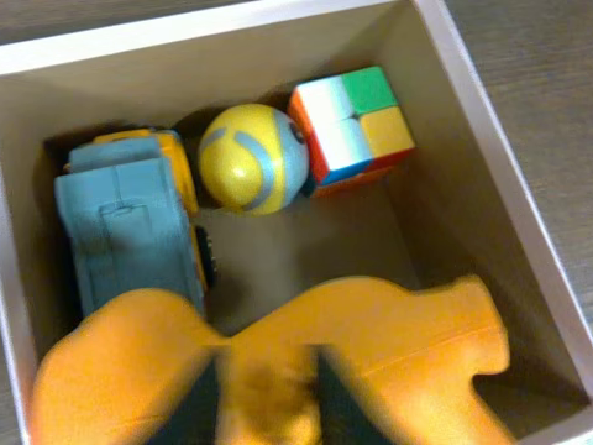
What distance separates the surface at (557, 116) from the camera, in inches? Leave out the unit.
11.9
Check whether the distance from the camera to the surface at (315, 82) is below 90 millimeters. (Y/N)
N
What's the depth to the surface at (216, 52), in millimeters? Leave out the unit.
173
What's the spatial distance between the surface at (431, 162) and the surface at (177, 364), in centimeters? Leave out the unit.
15.6
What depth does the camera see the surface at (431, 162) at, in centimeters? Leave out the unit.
20.3
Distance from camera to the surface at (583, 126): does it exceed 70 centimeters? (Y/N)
N
